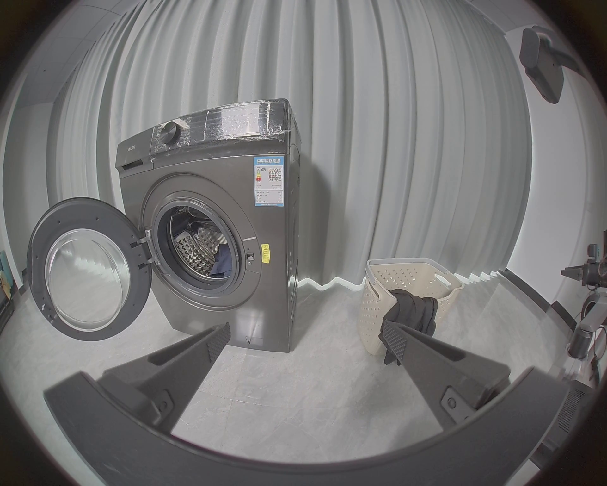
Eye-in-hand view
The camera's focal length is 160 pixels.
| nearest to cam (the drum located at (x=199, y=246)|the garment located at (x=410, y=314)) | garment |
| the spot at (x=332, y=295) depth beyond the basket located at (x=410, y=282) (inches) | 10.1 |
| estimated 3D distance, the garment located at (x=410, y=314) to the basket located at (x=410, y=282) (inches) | 15.3 |
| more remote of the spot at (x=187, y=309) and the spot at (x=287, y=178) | spot at (x=187, y=309) |
